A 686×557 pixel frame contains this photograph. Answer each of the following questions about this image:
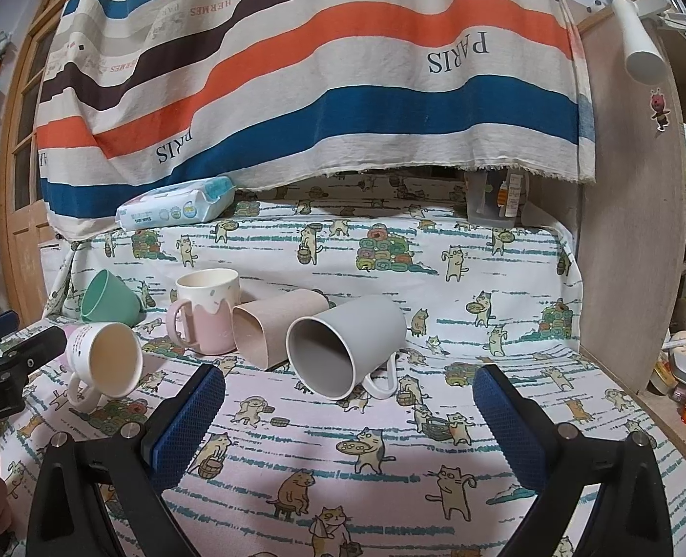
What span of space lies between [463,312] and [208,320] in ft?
1.117

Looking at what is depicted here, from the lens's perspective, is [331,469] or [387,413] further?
[387,413]

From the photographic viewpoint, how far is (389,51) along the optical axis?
0.308 m

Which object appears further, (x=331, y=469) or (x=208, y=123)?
(x=208, y=123)

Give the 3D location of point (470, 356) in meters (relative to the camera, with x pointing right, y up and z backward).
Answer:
(0.177, -0.109, -0.382)

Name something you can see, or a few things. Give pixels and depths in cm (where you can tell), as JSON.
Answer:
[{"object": "wooden panel", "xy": [628, 243]}, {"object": "grey mug", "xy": [345, 341], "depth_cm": 24.5}]

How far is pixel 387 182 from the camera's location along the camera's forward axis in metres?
0.527

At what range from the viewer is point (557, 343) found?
0.378 metres

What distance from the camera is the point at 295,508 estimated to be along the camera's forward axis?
15.2 centimetres

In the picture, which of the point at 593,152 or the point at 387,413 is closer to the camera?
the point at 387,413

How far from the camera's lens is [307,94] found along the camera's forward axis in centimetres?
36.6

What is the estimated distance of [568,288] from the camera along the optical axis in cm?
36.9

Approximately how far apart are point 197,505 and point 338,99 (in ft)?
1.403

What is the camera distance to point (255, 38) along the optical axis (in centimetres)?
34.7

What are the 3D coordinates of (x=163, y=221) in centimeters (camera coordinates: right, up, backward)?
(-28.9, 9.2, -41.6)

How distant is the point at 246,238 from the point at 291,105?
0.677 ft

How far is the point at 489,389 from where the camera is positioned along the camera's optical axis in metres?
0.092

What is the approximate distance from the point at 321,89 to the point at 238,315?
1.005 ft
